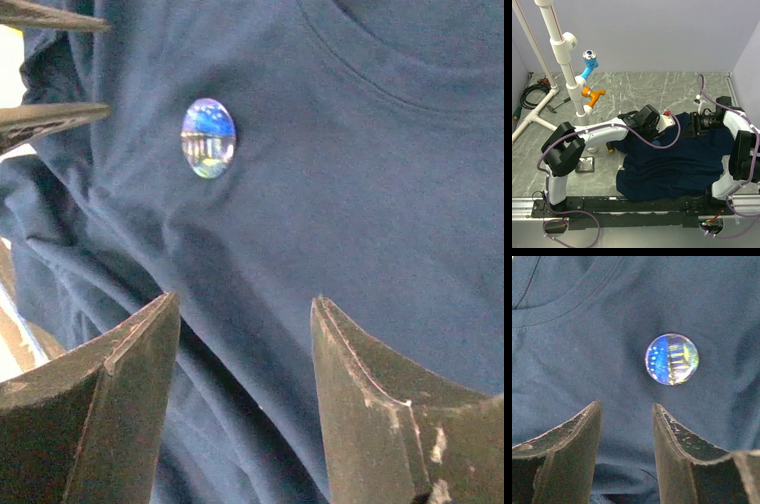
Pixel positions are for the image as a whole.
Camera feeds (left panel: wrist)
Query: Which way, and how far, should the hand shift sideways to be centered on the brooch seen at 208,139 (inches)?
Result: left 0.9 in
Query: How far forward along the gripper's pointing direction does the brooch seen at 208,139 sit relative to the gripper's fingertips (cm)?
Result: ~12.8 cm
